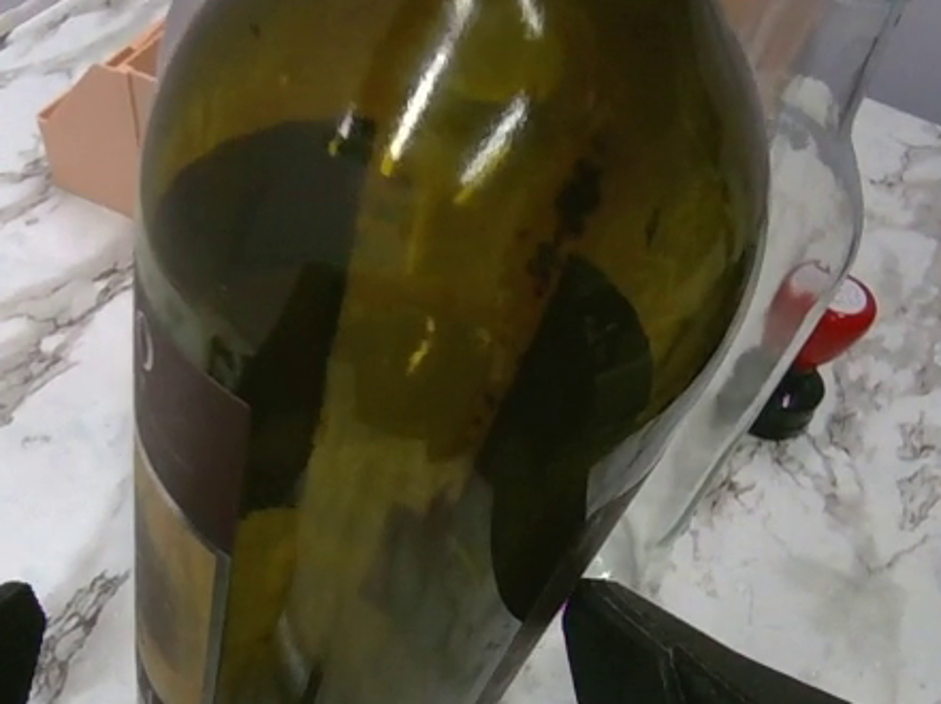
What about the bottle at pixel (453, 197), within 5 inches of the jaw tips?

Yes.

